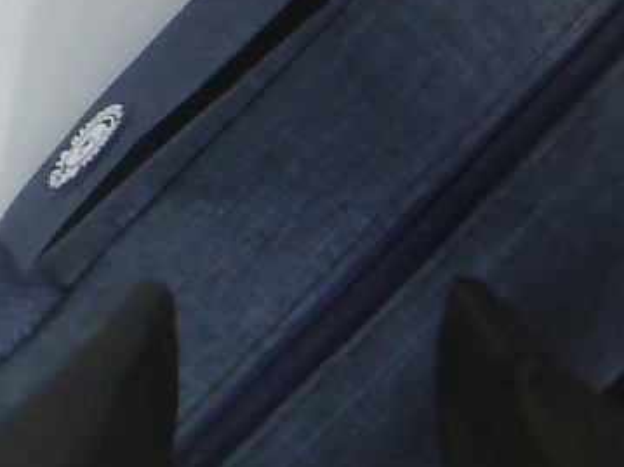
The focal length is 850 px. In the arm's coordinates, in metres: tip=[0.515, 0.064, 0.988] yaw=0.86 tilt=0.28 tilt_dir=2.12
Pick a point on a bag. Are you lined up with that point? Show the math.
Bag: pixel (513, 52)
Going straight down, the gripper lands at: (282, 257)
Error right in the image ≈ 0.046 m
Error up in the image ≈ 0.043 m
Image right, in the arm's axes = (cos(yaw), sin(yaw)) = (cos(0.86), sin(0.86)) = (0.652, 0.758)
Image up, in the arm's axes = (-sin(yaw), cos(yaw)) = (-0.758, 0.652)
Move = error right * image right + error up * image up = 0.046 * (0.652, 0.758) + 0.043 * (-0.758, 0.652) = (-0.003, 0.063) m
Goal = tip + move = (0.515, 0.064) + (-0.003, 0.063) = (0.512, 0.127) m
Length of the move = sqrt((-0.003)^2 + 0.063^2) = 0.063 m
Lined up (within 0.02 m)? 0.063 >= 0.02, so no
